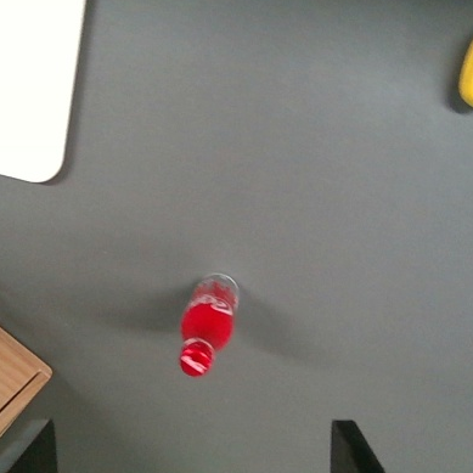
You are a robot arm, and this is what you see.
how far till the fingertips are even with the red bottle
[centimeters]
approx. 30.1 cm

